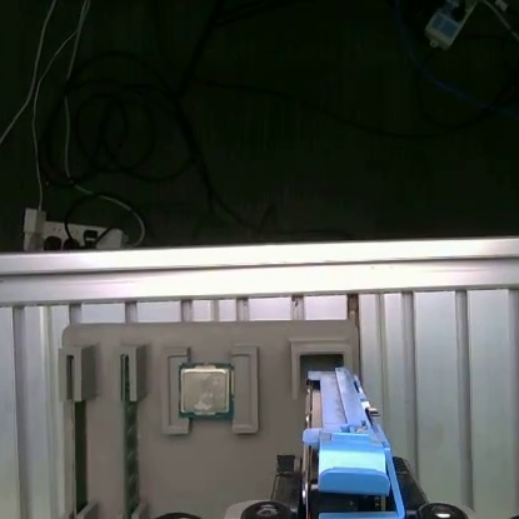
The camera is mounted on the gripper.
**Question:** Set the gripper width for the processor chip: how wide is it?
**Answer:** I'd say 35 millimetres.

